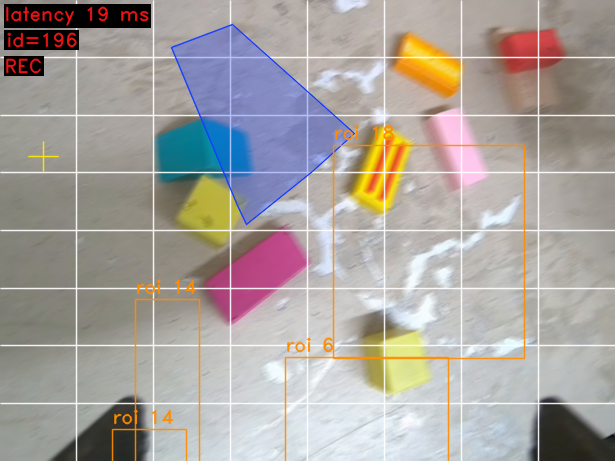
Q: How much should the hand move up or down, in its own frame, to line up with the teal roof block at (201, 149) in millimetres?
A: 6 mm up
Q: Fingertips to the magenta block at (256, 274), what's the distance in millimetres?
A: about 158 mm
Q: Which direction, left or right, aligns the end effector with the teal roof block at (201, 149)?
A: left
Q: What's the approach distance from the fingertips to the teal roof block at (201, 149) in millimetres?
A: about 164 mm
